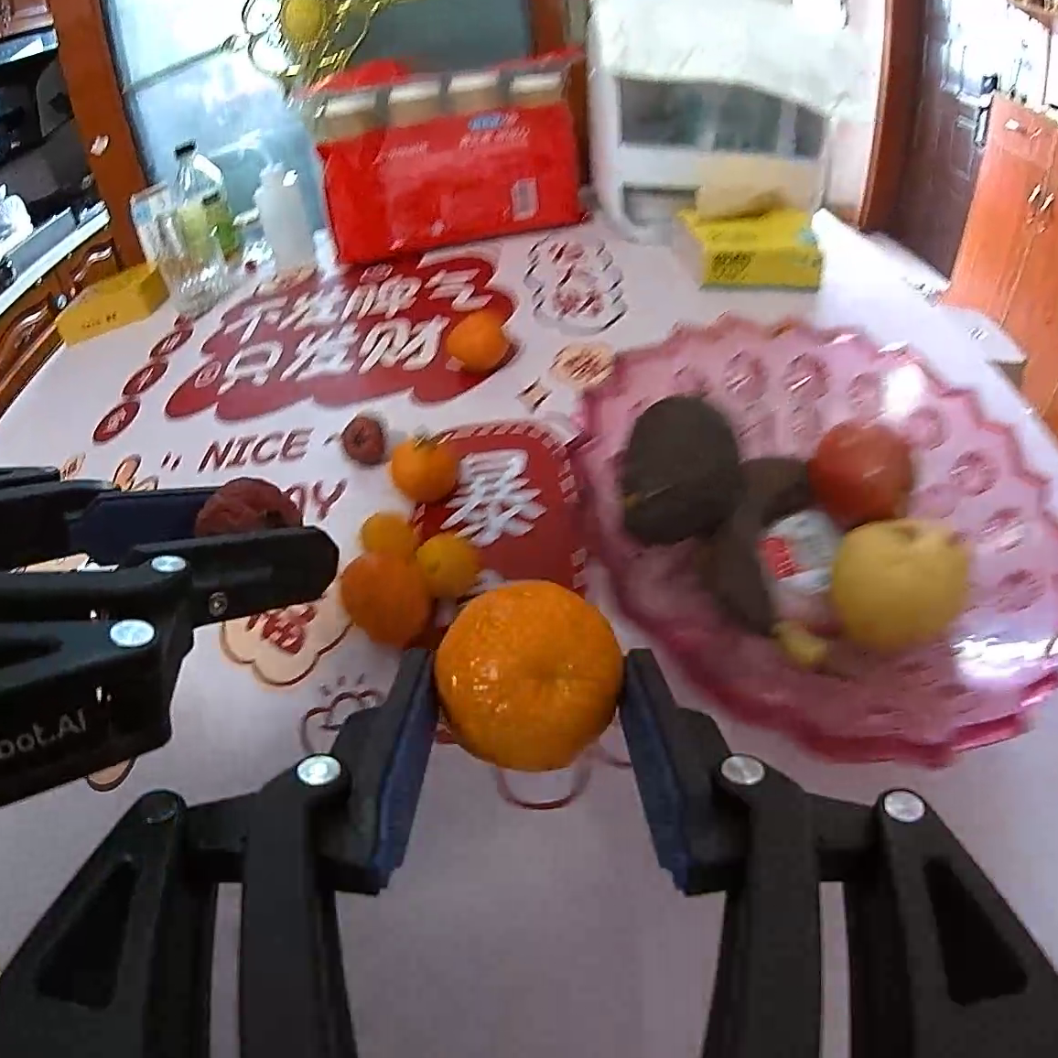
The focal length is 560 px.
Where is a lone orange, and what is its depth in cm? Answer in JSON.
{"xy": [479, 340], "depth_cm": 38.3}
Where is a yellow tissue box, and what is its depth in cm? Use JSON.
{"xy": [751, 253], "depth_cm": 44.4}
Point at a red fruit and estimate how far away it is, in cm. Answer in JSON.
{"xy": [861, 473], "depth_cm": 24.5}
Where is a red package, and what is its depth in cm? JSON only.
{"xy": [449, 180], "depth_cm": 51.3}
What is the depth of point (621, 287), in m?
0.484
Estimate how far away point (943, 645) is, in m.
0.209
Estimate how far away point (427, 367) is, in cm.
41.7
